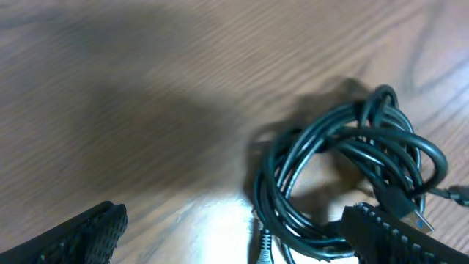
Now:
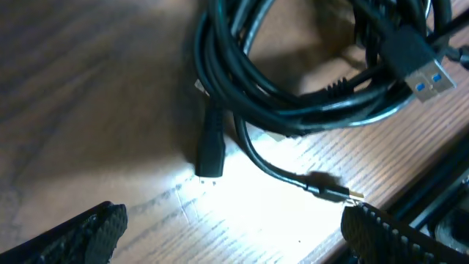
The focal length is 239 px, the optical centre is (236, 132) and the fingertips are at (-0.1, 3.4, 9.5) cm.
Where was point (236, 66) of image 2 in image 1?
[282, 209]
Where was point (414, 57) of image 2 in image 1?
[401, 207]
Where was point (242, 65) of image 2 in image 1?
[285, 208]
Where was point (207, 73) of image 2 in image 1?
[261, 208]
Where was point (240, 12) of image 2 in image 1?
[283, 172]
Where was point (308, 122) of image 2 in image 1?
[332, 251]
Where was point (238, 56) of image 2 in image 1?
[283, 202]
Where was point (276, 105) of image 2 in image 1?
[309, 234]
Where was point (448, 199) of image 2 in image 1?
out of view
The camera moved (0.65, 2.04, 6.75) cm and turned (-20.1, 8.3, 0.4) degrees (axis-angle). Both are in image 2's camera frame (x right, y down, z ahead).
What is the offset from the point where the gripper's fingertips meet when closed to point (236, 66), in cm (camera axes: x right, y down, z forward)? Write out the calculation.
Match in image 1: (282, 209)
Lens distortion: small
Corrected for the turn = (282, 209) rotated by (20.1, -8.3, -0.4) degrees = (245, 122)
Shift in y = 122 - 66 = 56 px
Pixels from centre = 122 - 132 = -10 px
Depth = (focal length · move down - pixels from centre · move ahead) / shift = (239 · 2.04 - (-10) · 6.75) / 56 = (487.56 - (-67.5)) / 56 = 555.06 / 56 = 9.9 cm
Right of the camera = (x - centre x) · depth / focal length = (236 - 236) · 9.9 / 239 = 0.0 cm
Down from the camera = (y - centre y) · depth / focal length = (66 - 132) · 9.9 / 239 = -2.7 cm
Offset = (right, down, depth) - fingertips = (0.0, -2.7, 9.9) - (-0.1, 3.4, 9.5) = (0.1, -6.1, 0.4) cm
Would closing now pinch that exact spot? no
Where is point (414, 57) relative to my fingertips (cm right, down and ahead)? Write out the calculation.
Match in image 1: (401, 207)
Lens distortion: small
Corrected for the turn = (401, 207) rotated by (20.1, -8.3, -0.4) degrees = (349, 117)
Shift in x = 349 - 414 = -65 px
Pixels from centre = 349 - 236 = 113 px
Depth = (focal length · move right - pixels from centre · move ahead) / shift = (239 · 0.65 - 113 · 6.75) / (-65) = (155.35 - 762.75) / (-65) = -607.4 / (-65) = 9.3 cm
Right of the camera ≈ 7.1 cm
Down from the camera ≈ -3.0 cm
Offset = (right, down, depth) - fingertips = (7.1, -3.0, 9.3) - (-0.1, 3.4, 9.5) = (7.2, -6.4, -0.2) cm
Would closing now pinch that exact spot? no
